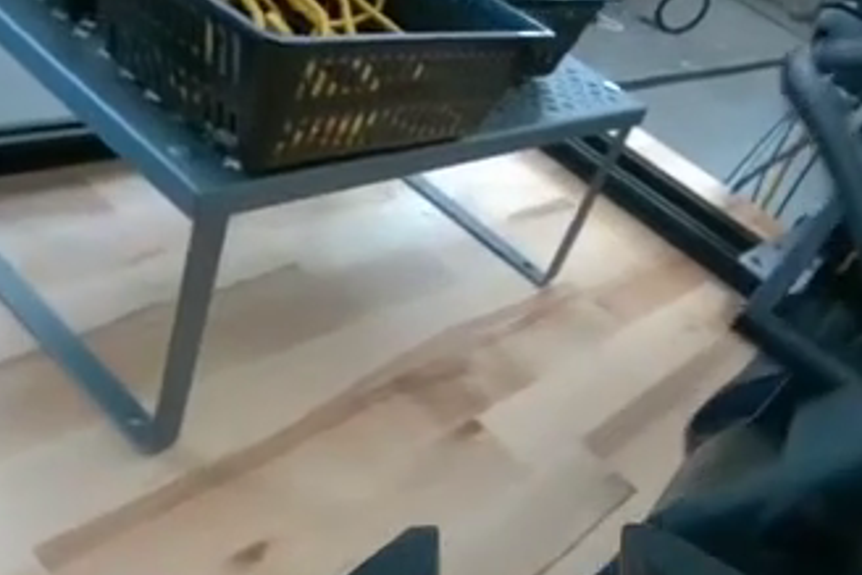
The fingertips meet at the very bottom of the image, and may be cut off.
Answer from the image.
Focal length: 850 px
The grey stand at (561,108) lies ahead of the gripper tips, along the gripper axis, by 389 mm.
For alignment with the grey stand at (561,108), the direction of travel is right.
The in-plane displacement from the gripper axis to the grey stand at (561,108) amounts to 43 mm right and 51 mm up.
